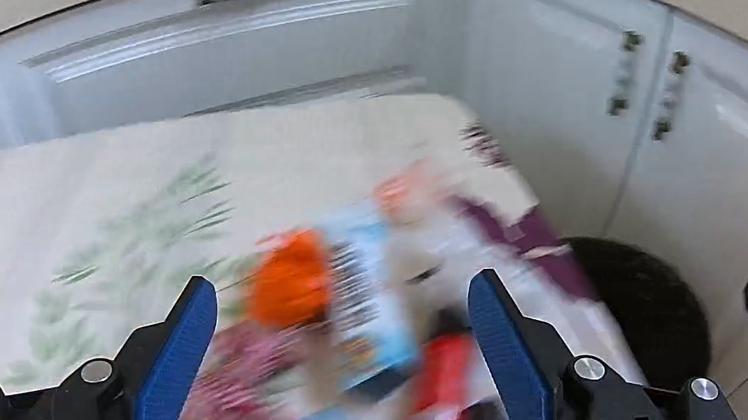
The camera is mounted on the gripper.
Numbering them 1 and 2 from the left in this photo, which gets number 1, the orange wrapper or the red packet at 442,381?
the orange wrapper

Trimming a strip off just one side edge, which side, right or left, would you crop to cut out the red packet at 442,381 but keep the orange wrapper?
right

